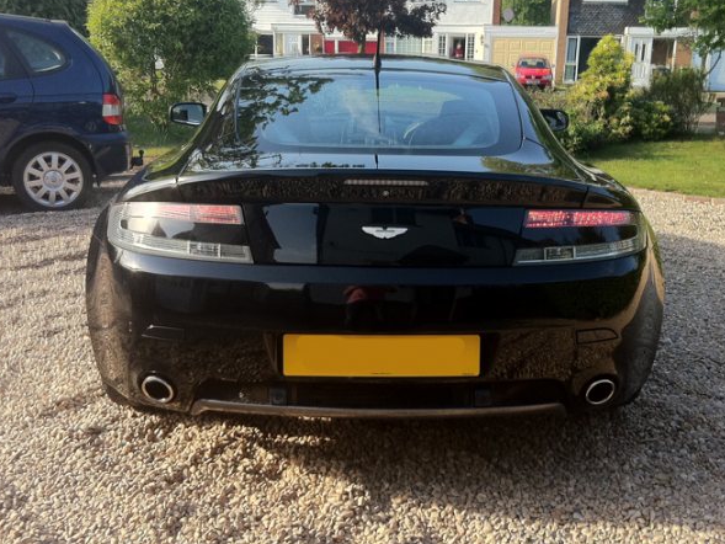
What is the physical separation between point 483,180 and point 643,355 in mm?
858

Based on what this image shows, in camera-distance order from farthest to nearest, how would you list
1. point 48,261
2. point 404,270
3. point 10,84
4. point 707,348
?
point 10,84 > point 48,261 > point 707,348 > point 404,270

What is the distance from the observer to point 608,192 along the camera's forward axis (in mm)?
2471

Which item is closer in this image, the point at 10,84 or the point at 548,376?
the point at 548,376

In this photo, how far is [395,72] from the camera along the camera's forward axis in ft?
11.3

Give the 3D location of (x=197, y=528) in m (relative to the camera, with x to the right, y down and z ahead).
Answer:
(-0.52, 0.81, 2.39)

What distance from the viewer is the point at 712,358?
12.4 feet

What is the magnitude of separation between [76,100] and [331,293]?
19.4 feet

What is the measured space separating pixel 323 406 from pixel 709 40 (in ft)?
56.4

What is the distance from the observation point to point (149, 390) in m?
2.50

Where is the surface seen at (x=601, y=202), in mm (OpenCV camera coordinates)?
(779, -227, 2424)

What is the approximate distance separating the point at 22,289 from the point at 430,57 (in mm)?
3012

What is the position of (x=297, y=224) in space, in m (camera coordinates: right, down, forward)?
(-0.20, -0.14, 2.29)

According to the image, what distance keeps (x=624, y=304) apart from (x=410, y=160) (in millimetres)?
851

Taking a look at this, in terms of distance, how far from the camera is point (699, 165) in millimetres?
11719

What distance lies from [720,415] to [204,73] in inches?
508

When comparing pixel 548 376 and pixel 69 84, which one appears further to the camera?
pixel 69 84

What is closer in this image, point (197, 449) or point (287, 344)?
point (287, 344)

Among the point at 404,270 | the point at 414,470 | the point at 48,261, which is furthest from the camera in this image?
the point at 48,261

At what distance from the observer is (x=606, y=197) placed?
2441 millimetres

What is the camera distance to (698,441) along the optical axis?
2.94 m

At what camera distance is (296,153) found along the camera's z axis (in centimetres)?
258

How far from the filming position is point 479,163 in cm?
252
